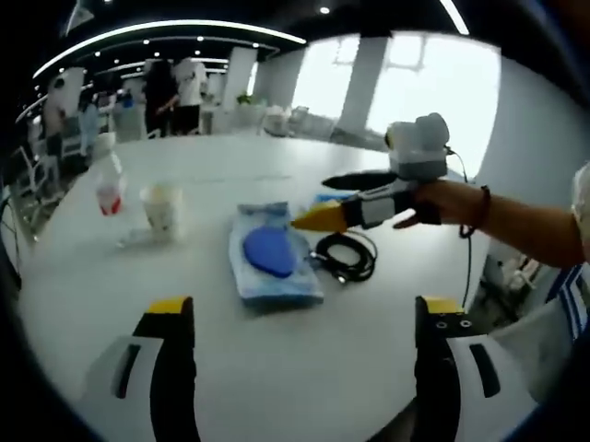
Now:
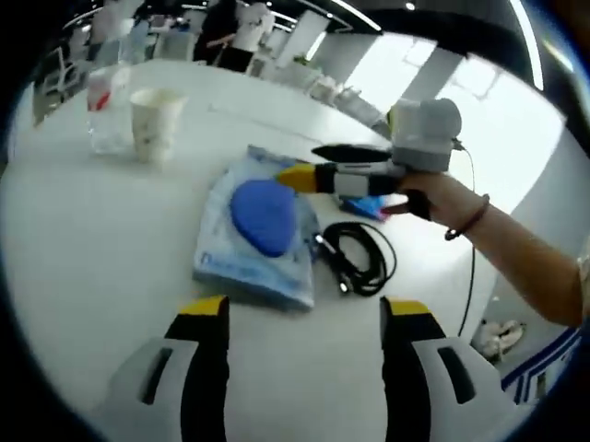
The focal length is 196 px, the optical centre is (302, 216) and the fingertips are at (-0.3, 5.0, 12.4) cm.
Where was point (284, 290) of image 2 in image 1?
[301, 292]
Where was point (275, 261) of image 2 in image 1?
[288, 278]
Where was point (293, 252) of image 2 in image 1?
[299, 269]
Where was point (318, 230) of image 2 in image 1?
[311, 248]
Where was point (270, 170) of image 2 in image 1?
[261, 219]
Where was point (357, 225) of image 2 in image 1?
[338, 234]
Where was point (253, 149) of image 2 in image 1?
[242, 207]
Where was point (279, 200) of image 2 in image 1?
[276, 237]
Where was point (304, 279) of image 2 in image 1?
[313, 283]
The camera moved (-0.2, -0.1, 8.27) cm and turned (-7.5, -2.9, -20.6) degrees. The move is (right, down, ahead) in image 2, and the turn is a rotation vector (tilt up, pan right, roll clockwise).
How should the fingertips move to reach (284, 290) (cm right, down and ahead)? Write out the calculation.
In image 1: (301, 292)
Lens distortion: small
With the camera's turn undone = (301, 292) rotated by (7.5, 2.9, 20.6) degrees = (289, 261)
Shift in y = 261 - 290 = -29 px
Pixels from centre = 261 - 216 = 45 px
Depth = (focal length * move down - pixels from centre * move ahead) / shift = (196 * (-0.1) - 45 * 8.27) / (-29) = (-19.6 - 372.15) / (-29) = -391.75 / (-29) = 13.5 cm
Right of the camera ≈ -1.4 cm
Down from the camera ≈ 5.4 cm
From the fingertips = (right, down, depth) - fingertips = (-1.4, 5.4, 13.5) - (-0.3, 5.0, 12.4) = (-1.1, 0.4, 1.1) cm
Between the fingers? maybe
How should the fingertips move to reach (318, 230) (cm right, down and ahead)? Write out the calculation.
In image 1: (311, 248)
Lens distortion: small
With the camera's turn undone = (311, 248) rotated by (7.5, 2.9, 20.6) degrees = (313, 226)
Shift in x = 313 - 318 = -5 px, too small to triangulate
Depth by eye ≈ 23.0 cm
Right of the camera = (x - centre x) * depth / focal length = (318 - 302) * 23.0 / 196 = 1.9 cm
Down from the camera = (y - centre y) * depth / focal length = (230 - 216) * 23.0 / 196 = 1.6 cm
From the fingertips = (right, down, depth) - fingertips = (1.9, 1.6, 23.0) - (-0.3, 5.0, 12.4) = (2.2, -3.4, 10.6) cm
Between the fingers? no
